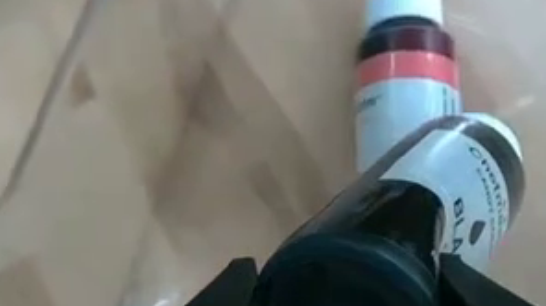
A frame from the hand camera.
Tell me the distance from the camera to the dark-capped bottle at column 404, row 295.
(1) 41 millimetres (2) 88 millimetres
2
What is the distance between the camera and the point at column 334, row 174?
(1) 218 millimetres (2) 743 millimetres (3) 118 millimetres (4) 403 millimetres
1
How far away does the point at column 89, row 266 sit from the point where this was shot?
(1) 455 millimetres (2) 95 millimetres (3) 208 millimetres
3
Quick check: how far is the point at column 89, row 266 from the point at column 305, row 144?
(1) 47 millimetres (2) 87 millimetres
2
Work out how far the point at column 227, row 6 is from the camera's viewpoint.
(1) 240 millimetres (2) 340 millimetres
1
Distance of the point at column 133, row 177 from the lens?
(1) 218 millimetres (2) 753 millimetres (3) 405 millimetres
1
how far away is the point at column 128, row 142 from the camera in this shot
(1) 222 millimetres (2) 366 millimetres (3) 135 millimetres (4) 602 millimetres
1
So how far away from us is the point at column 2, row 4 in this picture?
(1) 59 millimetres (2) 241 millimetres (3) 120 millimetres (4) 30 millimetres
2
